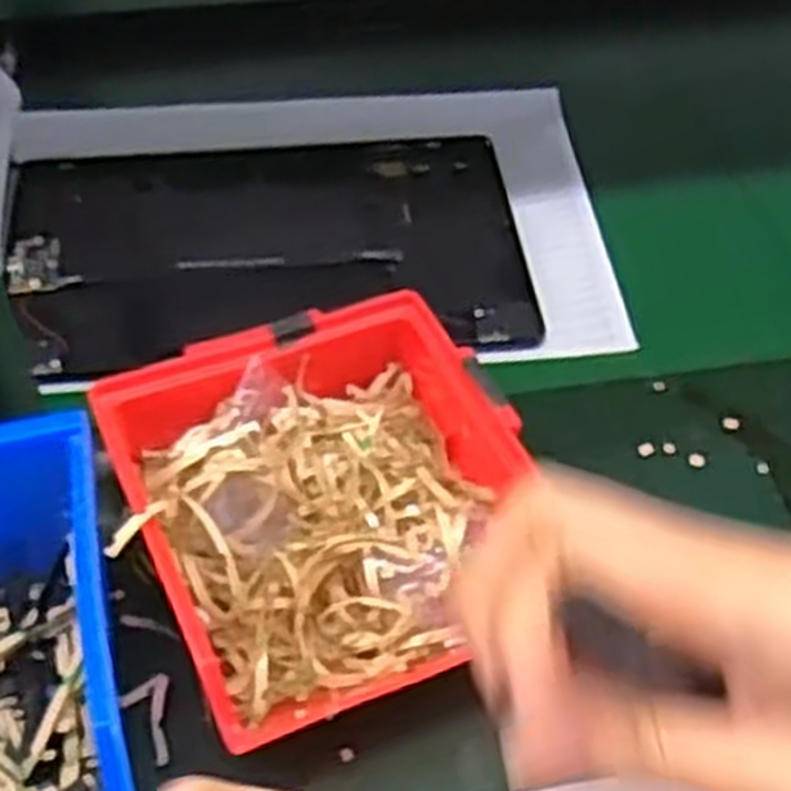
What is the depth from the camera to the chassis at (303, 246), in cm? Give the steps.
Edge pixels: (4, 280), (520, 238)
True size parallel to the image plane ≈ 24.4 cm
Apparent size = √((520 - 4)² + (280 - 238)²) = 518 px
Focal length ≈ 1140 px
Distance from the camera = focal length · true size / apparent size = 1140 · 24.4 / 518 = 53.7 cm
